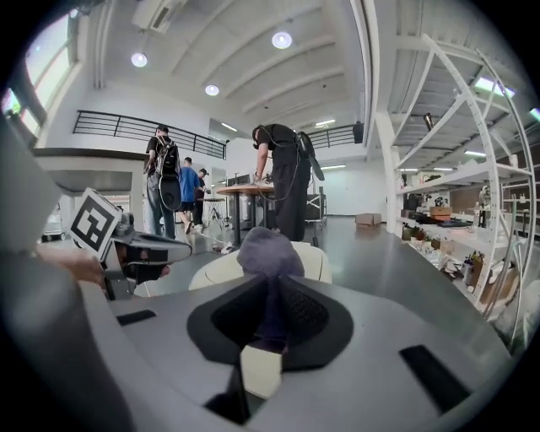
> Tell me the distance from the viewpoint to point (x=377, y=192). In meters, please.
About 4.331 m
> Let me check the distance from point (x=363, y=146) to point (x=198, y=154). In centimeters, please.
About 650.1 cm
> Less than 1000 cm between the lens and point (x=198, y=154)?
Yep
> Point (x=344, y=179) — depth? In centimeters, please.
About 509.8 cm
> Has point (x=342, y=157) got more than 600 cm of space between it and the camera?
Nope
